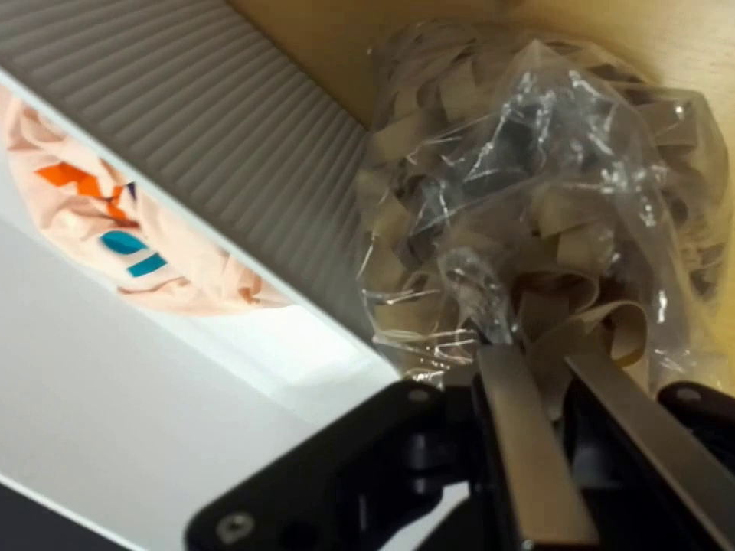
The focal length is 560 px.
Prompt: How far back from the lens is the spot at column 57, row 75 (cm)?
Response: The spot at column 57, row 75 sits about 20.9 cm away.

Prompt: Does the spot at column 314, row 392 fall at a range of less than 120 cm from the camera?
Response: Yes

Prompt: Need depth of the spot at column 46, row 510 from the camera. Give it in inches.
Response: 24.6 in.

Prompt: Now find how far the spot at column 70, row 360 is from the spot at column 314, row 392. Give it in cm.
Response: It's about 19.6 cm.

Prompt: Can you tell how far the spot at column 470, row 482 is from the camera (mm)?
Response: I'd say 122 mm.

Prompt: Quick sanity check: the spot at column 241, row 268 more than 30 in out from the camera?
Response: No

